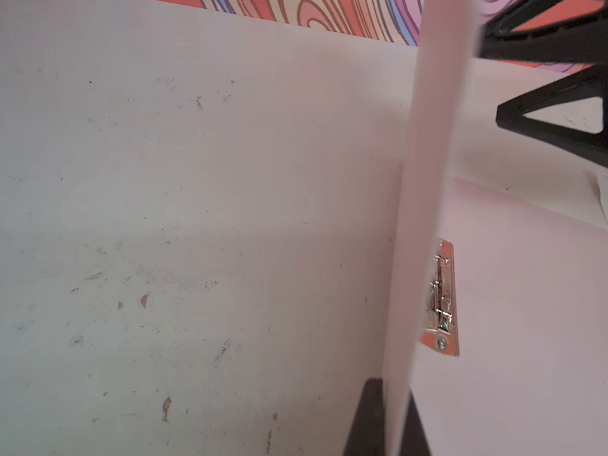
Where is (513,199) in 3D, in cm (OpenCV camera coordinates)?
(21.7, -2.7, 32.7)

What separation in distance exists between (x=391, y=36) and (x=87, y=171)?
0.470 meters

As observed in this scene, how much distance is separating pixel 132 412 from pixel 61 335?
6.0 centimetres

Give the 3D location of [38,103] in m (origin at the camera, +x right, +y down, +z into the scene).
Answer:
(-0.216, -0.100, 0.344)

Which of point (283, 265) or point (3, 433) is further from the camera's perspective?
point (283, 265)

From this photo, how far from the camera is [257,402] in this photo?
211 mm

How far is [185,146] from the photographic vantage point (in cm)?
33.1

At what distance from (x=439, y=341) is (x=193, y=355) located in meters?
0.154

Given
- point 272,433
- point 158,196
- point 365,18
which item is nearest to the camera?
point 272,433

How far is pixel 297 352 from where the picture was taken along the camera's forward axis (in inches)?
8.99

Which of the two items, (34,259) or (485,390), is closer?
(485,390)

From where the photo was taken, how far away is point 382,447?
0.073m

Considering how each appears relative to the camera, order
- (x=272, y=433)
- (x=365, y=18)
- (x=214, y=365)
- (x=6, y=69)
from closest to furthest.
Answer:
(x=272, y=433) → (x=214, y=365) → (x=6, y=69) → (x=365, y=18)

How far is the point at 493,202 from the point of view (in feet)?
1.058

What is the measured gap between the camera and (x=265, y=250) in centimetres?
27.1

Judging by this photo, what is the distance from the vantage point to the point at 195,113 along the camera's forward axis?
36.0 centimetres

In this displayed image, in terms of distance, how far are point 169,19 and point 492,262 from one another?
46.3 cm

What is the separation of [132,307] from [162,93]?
0.707 ft

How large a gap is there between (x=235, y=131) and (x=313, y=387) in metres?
0.229

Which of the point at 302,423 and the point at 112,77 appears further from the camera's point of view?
the point at 112,77

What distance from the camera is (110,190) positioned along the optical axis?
294mm

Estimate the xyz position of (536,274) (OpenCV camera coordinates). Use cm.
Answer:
(20.2, 3.9, 27.2)

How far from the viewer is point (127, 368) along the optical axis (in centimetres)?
22.0
